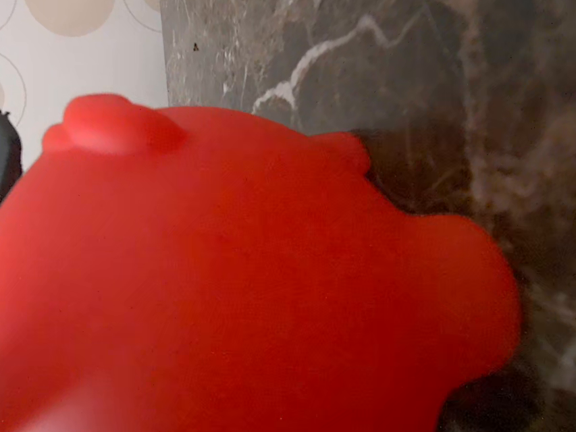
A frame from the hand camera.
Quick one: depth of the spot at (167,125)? 9.5 cm.
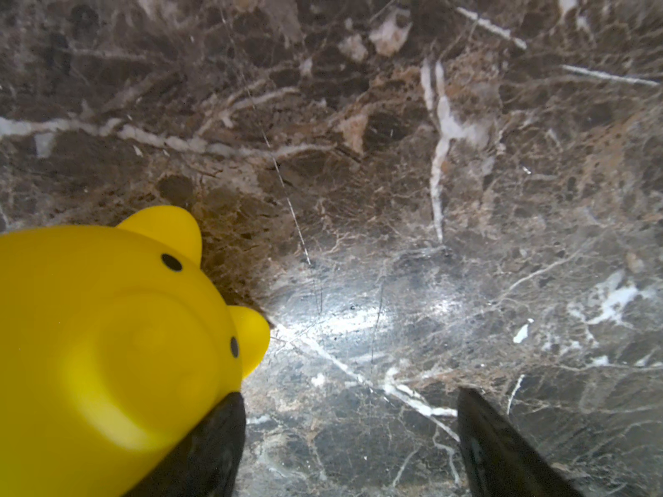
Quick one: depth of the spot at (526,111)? 11.0 cm.
